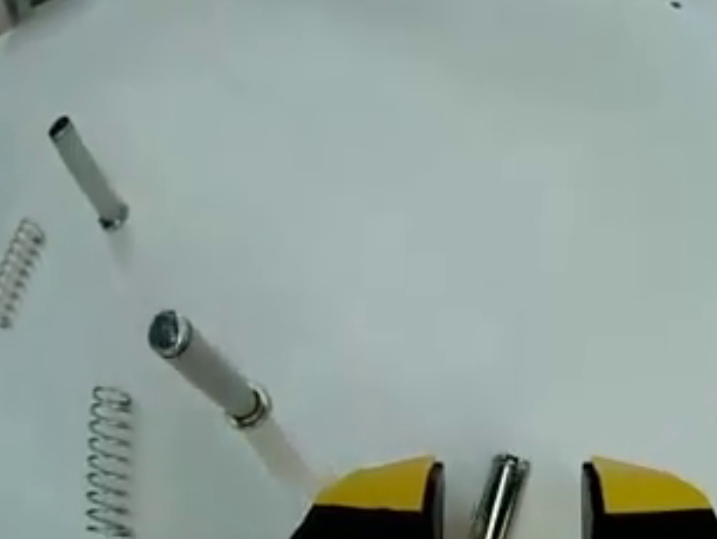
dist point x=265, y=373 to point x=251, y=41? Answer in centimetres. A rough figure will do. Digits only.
22
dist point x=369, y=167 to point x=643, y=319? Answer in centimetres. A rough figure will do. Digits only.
13
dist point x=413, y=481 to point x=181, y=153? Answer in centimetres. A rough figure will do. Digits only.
20
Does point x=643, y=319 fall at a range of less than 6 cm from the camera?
nope
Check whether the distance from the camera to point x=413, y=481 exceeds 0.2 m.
nope
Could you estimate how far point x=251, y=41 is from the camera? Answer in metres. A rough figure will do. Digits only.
0.29
